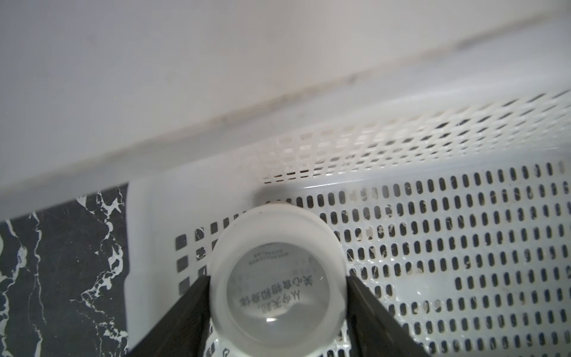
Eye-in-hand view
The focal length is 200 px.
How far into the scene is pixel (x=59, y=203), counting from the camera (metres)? I'd estimate 0.207 metres.
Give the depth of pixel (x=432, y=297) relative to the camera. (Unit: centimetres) About 16.7 centimetres.
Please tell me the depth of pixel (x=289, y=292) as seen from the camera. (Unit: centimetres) It's about 8.5 centimetres away.
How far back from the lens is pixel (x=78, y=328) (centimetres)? 20.1 centimetres, roughly.
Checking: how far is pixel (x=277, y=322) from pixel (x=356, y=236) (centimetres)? I'd say 11.5 centimetres.
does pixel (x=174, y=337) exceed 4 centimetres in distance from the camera Yes
